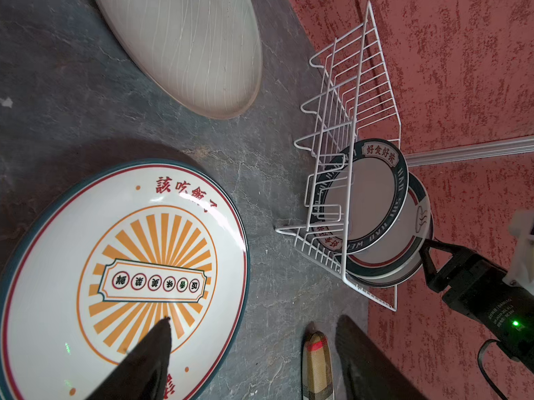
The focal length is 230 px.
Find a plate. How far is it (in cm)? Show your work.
Position in the image: (132, 253)
Edges: (0, 281), (248, 281)
Apparent size = 248 - 0 = 248 px
Actual size ≈ 19.5 cm
Distance from the camera = focal length * actual size / apparent size = 230 * 19.5 / 248 = 18.1 cm
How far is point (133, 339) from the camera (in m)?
0.182
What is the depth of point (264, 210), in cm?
33.3
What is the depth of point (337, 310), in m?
0.528
